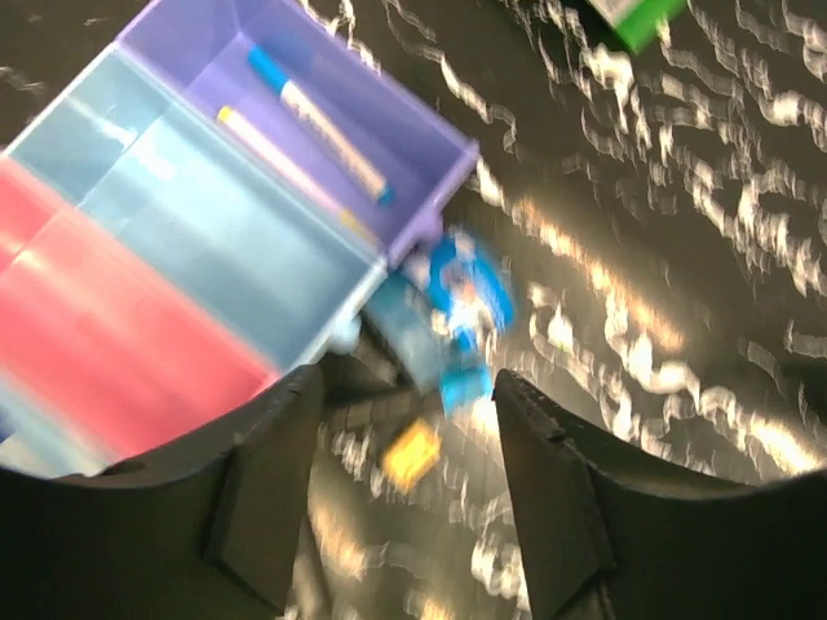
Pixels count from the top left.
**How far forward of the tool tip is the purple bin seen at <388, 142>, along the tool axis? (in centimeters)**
That'd be 20.1 cm.

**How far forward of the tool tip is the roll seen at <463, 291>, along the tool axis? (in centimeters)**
That'd be 9.8 cm.

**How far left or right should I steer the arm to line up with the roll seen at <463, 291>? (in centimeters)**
My estimate is 2.6 cm to the right.

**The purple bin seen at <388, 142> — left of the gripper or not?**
yep

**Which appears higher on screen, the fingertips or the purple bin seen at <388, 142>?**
In the shot, the purple bin seen at <388, 142> appears higher than the fingertips.

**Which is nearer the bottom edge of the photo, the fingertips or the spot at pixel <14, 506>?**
The spot at pixel <14, 506> is nearer the bottom of the photo than the fingertips.

